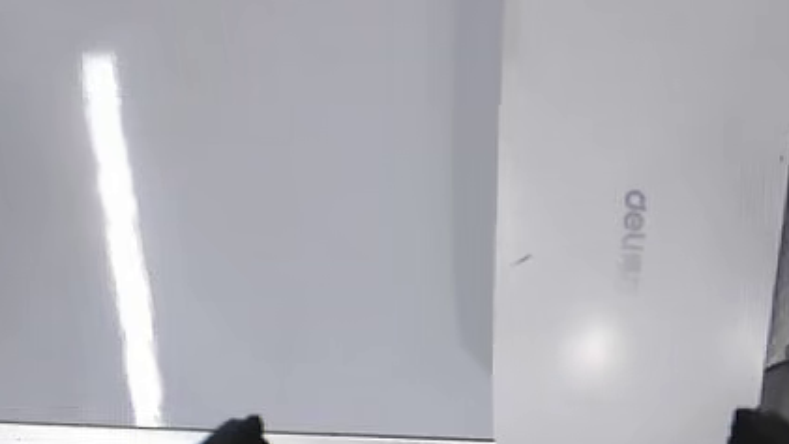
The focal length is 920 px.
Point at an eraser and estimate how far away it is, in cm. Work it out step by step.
Position in the image: (649, 222)
Opposite edges: (497, 184), (783, 210)
Size in pixels = sqrt((783 - 497)^2 + (210 - 184)^2) = 287 px
Real size ≈ 6.3 cm
Distance = focal length * real size / size in pixels = 920 * 6.3 / 287 = 20.2 cm
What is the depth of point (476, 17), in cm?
22.7
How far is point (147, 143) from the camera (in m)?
0.252
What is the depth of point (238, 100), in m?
0.244
